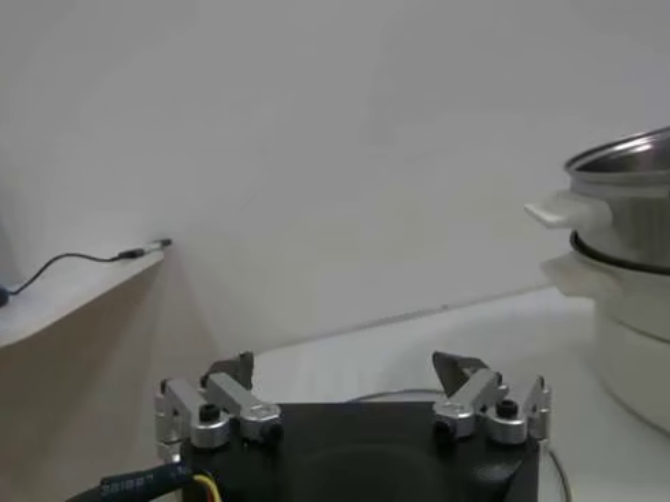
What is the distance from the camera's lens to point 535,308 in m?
0.647

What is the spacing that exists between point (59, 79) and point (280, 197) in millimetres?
386

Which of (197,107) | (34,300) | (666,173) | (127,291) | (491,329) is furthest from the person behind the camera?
(127,291)

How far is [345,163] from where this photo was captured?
685mm

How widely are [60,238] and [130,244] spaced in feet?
0.397

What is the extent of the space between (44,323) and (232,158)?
0.357 metres

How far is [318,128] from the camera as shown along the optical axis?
26.60 inches

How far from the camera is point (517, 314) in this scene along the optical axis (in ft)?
2.105

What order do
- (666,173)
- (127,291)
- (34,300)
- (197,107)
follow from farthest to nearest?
(127,291) > (197,107) > (34,300) > (666,173)

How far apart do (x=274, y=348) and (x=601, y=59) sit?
2.141ft

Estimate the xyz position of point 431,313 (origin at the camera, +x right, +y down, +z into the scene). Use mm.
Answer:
(154, 99, 719)

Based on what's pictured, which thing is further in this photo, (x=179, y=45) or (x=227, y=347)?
(x=227, y=347)

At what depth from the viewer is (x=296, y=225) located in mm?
707

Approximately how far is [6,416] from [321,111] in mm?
789

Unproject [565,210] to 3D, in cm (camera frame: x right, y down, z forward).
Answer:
(18.5, -3.2, 36.5)

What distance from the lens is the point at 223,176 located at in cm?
69.5

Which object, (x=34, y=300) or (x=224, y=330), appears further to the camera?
(x=224, y=330)

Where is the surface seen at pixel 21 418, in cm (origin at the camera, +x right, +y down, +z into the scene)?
(-57.8, 30.7, 79.6)

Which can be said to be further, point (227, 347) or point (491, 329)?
point (227, 347)

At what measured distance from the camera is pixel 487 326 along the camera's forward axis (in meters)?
0.627

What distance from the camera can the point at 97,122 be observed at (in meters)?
0.686

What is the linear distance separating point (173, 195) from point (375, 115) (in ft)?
1.109

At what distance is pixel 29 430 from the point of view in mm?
800
